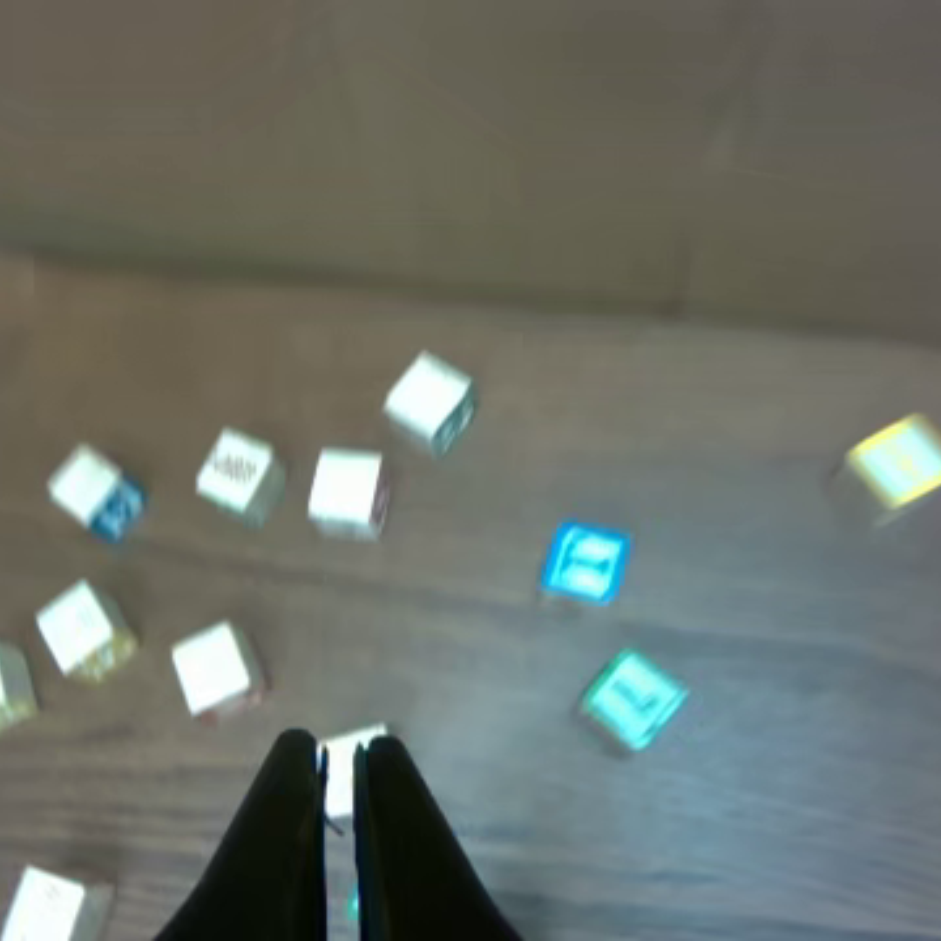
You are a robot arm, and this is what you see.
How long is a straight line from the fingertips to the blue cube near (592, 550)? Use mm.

280mm

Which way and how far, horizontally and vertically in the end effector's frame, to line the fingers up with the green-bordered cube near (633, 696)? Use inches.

4.2in right, 5.9in down

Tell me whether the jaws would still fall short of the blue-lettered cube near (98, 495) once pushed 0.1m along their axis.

yes

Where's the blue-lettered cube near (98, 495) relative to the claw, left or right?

left

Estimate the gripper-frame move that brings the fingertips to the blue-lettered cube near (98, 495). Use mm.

133mm left, 116mm down, 304mm forward

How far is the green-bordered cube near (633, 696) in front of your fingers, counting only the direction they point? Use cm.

19.4cm

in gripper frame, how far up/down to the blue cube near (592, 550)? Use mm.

109mm down

